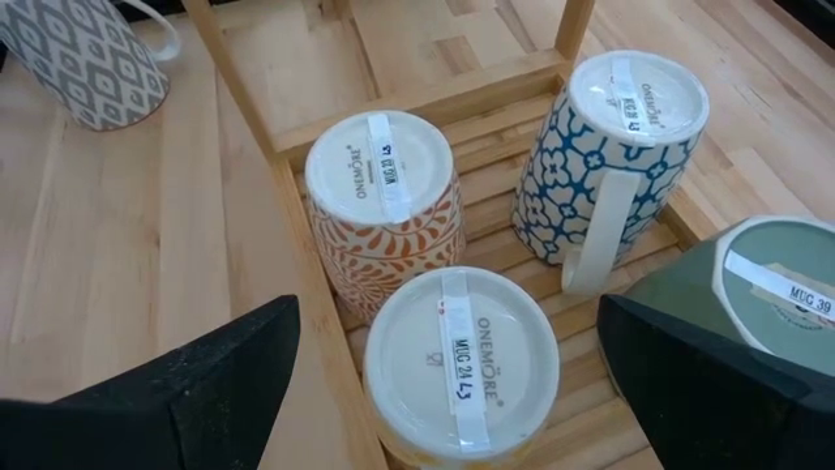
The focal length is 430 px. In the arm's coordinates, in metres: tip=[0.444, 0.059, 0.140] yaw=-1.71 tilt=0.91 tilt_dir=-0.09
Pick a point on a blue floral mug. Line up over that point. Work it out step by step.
Blue floral mug: pixel (613, 150)
Where the gripper would land: (453, 354)
Offset right in the picture ~ 0.077 m
Offset up in the picture ~ 0.093 m
Picture right, in the arm's axes = (cos(yaw), sin(yaw)) = (cos(-1.71), sin(-1.71)) = (-0.139, -0.990)
Picture up, in the arm's axes = (-sin(yaw), cos(yaw)) = (0.990, -0.139)
Move = offset right * picture right + offset up * picture up = 0.077 * (-0.139, -0.990) + 0.093 * (0.990, -0.139) = (0.081, -0.089) m
Goal = tip + move = (0.444, 0.059) + (0.081, -0.089) = (0.525, -0.030) m
Length of the move = sqrt(0.081**2 + (-0.089)**2) = 0.120 m
Already lined up (within 0.02 m)? 0.120 >= 0.02, so no
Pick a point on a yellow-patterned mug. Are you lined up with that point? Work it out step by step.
Yellow-patterned mug: pixel (459, 359)
Where the gripper would land: (453, 354)
Offset right in the picture ~ 0.002 m
Offset up in the picture ~ -0.002 m
Picture right, in the arm's axes = (cos(yaw), sin(yaw)) = (cos(-1.71), sin(-1.71)) = (-0.139, -0.990)
Picture up, in the arm's axes = (-sin(yaw), cos(yaw)) = (0.990, -0.139)
Move = offset right * picture right + offset up * picture up = 0.002 * (-0.139, -0.990) + (-0.002) * (0.990, -0.139) = (-0.002, -0.002) m
Goal = tip + move = (0.444, 0.059) + (-0.002, -0.002) = (0.442, 0.057) m
Length of the move = sqrt((-0.002)**2 + (-0.002)**2) = 0.003 m
Lined up (within 0.02 m)? 0.003 < 0.02, so yes
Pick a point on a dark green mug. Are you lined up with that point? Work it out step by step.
Dark green mug: pixel (770, 308)
Where the gripper would land: (453, 354)
Offset right in the picture ~ 0.121 m
Offset up in the picture ~ 0.020 m
Picture right, in the arm's axes = (cos(yaw), sin(yaw)) = (cos(-1.71), sin(-1.71)) = (-0.139, -0.990)
Picture up, in the arm's axes = (-sin(yaw), cos(yaw)) = (0.990, -0.139)
Move = offset right * picture right + offset up * picture up = 0.121 * (-0.139, -0.990) + 0.020 * (0.990, -0.139) = (0.003, -0.123) m
Goal = tip + move = (0.444, 0.059) + (0.003, -0.123) = (0.447, -0.064) m
Length of the move = sqrt(0.003**2 + (-0.123)**2) = 0.123 m
Lined up (within 0.02 m)? 0.123 >= 0.02, so no
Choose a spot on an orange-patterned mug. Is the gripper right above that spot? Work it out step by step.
Orange-patterned mug: pixel (385, 196)
Where the gripper would land: (453, 354)
Offset right in the picture ~ -0.025 m
Offset up in the picture ~ 0.065 m
Picture right, in the arm's axes = (cos(yaw), sin(yaw)) = (cos(-1.71), sin(-1.71)) = (-0.139, -0.990)
Picture up, in the arm's axes = (-sin(yaw), cos(yaw)) = (0.990, -0.139)
Move = offset right * picture right + offset up * picture up = -0.025 * (-0.139, -0.990) + 0.065 * (0.990, -0.139) = (0.068, 0.016) m
Goal = tip + move = (0.444, 0.059) + (0.068, 0.016) = (0.512, 0.075) m
Length of the move = sqrt(0.068**2 + 0.016**2) = 0.070 m
Lined up (within 0.02 m)? 0.070 >= 0.02, so no
